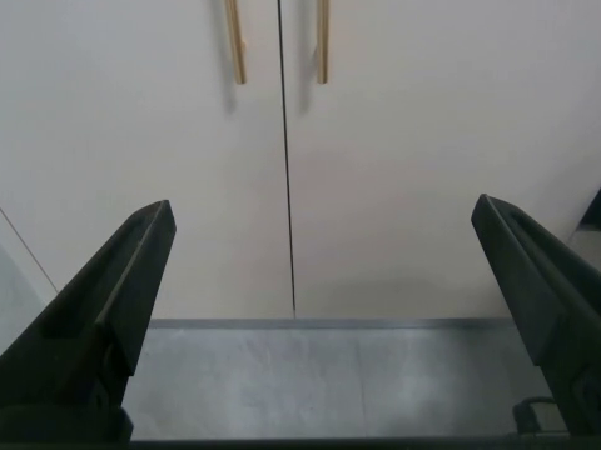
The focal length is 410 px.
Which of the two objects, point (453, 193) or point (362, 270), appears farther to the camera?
point (362, 270)

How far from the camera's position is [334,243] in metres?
0.520

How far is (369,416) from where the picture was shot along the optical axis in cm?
64.3

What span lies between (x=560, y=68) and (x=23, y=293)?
70.9 centimetres

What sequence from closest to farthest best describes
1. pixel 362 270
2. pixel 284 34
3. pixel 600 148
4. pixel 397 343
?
pixel 284 34 < pixel 600 148 < pixel 362 270 < pixel 397 343

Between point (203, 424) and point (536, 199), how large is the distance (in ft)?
1.876

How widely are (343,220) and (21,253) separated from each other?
0.425 metres

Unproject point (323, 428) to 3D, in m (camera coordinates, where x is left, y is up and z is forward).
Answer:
(-0.036, -0.317, 0.636)

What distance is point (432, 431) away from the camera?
0.635 meters

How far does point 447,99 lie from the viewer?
39.4 cm

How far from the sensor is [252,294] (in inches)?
23.17

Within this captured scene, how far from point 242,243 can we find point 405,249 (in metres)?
0.209

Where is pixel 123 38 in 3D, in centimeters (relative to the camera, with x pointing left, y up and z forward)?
(15.3, 16.2, 35.3)

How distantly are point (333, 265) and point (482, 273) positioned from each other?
211 mm

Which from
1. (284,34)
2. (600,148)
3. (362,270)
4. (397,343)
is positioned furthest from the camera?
(397,343)

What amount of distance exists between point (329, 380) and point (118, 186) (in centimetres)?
45.0

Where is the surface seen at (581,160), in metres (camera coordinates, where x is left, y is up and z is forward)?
(-0.305, 0.070, 0.447)

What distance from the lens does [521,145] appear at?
43.1 cm

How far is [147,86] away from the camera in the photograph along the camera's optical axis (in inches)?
15.06

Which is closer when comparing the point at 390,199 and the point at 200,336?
the point at 390,199

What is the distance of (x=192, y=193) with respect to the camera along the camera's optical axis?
46.5cm

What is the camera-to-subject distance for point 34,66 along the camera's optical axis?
37.1cm
